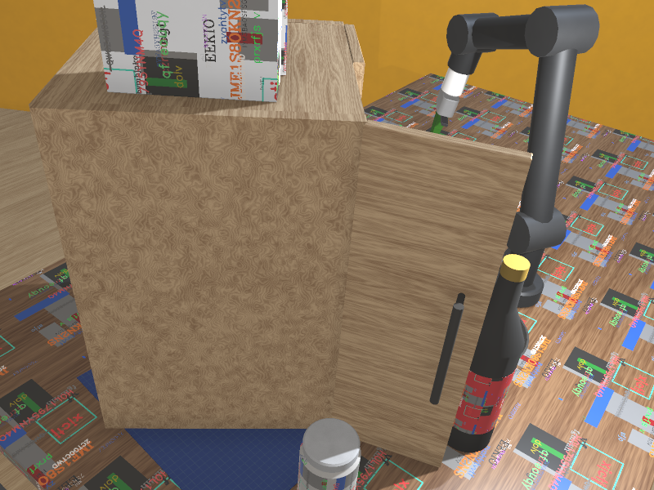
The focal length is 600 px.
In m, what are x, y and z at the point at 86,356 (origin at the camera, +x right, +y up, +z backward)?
(-0.368, -0.171, -0.919)

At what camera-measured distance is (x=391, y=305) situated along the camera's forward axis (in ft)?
2.210

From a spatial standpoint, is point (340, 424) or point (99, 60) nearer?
point (99, 60)

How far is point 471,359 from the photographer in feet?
2.222

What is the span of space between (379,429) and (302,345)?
0.545 ft

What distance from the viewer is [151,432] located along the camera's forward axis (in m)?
0.816

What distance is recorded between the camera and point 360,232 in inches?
24.94

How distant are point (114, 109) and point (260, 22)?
15.6 centimetres

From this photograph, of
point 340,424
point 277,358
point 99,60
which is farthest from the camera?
point 277,358

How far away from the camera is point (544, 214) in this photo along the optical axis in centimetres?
99.2

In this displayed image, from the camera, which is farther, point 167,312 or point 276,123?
point 167,312

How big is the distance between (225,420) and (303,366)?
0.150 meters

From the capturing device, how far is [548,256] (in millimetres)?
1216

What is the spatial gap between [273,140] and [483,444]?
1.704 feet

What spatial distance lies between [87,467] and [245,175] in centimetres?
45.4

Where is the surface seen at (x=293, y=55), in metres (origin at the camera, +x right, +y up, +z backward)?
(-0.040, 0.223, -0.708)

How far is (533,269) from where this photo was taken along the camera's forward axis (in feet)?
3.444

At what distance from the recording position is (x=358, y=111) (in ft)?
1.932

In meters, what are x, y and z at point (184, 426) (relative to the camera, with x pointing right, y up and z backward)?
(-0.195, -0.248, -0.822)

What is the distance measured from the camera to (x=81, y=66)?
0.637 m

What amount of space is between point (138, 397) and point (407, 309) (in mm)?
375

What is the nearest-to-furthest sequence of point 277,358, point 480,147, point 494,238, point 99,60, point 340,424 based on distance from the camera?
point 480,147 < point 494,238 < point 99,60 < point 340,424 < point 277,358

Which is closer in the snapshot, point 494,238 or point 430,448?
point 494,238
